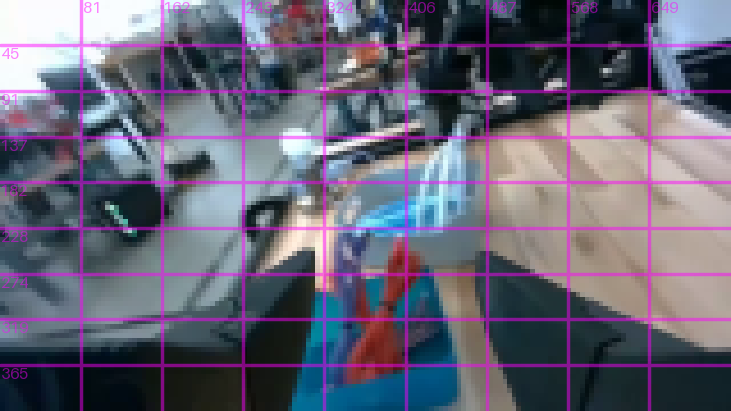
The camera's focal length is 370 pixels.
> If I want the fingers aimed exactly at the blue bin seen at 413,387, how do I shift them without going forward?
Adjust 0.027 meters right and 0.187 meters down.
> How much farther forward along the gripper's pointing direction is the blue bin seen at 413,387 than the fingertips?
Still 0.139 meters.
